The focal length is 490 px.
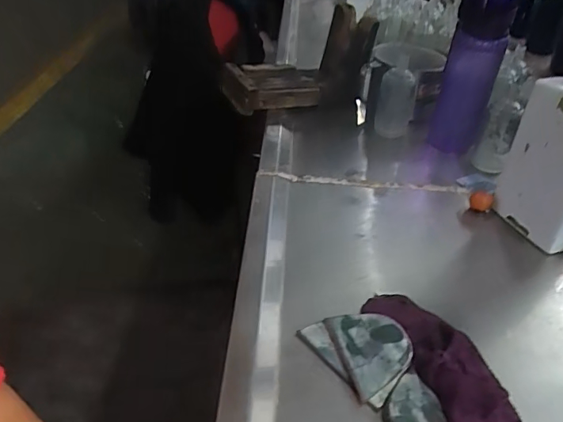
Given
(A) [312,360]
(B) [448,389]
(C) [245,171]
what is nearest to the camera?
(B) [448,389]

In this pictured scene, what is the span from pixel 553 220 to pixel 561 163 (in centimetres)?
6.4

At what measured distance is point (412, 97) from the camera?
0.764 m

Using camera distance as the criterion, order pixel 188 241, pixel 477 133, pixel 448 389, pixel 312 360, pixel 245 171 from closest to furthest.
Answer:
pixel 448 389, pixel 312 360, pixel 477 133, pixel 245 171, pixel 188 241

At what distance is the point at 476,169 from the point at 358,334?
0.409 m

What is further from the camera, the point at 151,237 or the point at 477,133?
the point at 151,237

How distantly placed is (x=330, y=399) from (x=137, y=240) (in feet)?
4.444

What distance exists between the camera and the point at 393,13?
1131mm

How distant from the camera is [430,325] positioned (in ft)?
1.437

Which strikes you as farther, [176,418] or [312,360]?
[176,418]

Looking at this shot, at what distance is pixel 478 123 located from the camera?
74.2 centimetres

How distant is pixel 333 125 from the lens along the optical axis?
800 millimetres

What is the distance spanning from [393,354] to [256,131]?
2.638ft

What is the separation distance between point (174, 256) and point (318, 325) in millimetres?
1234

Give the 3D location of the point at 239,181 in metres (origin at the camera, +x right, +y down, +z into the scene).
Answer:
(-0.112, -0.078, 1.331)

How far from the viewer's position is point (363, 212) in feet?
2.051

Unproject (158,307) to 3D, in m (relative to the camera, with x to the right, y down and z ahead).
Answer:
(-0.320, 0.254, 1.288)

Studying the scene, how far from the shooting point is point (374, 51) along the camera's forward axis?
859 mm

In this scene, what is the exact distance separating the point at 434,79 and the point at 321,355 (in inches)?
22.67

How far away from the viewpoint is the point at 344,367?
15.95 inches

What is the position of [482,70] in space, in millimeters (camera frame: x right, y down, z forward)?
(295, -205, 712)

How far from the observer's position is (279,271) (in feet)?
1.873

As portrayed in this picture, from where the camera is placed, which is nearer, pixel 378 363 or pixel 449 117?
pixel 378 363
